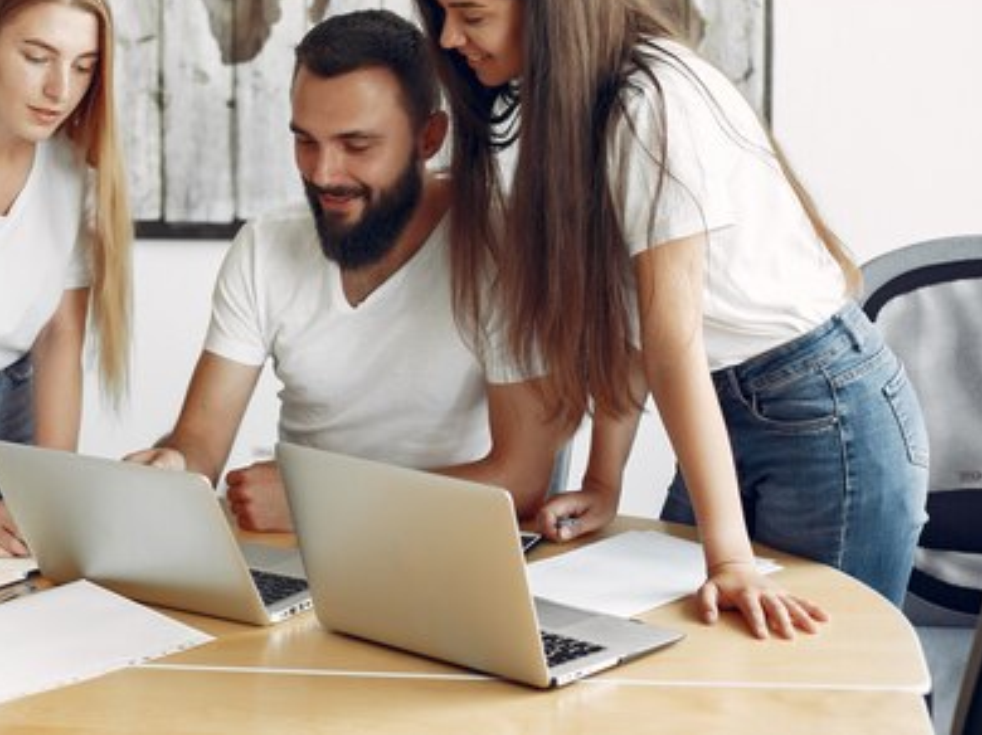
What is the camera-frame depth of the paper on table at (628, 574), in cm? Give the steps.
Edges: (539, 597), (699, 545)
True span across the view ~ 17.6 cm
Span in the image = sqrt((699 - 539)**2 + (597 - 545)**2) = 168 px
Focal length ~ 1800 px
Distance from the camera = focal length * true span / span in the image = 1800 * 17.6 / 168 = 188.6 cm
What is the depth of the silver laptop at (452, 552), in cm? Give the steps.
Edges: (296, 529), (679, 634)
True span across the view ~ 35.2 cm
Span in the image = sqrt((679 - 296)**2 + (634 - 529)**2) = 397 px
Distance from the camera = focal length * true span / span in the image = 1800 * 35.2 / 397 = 159.6 cm
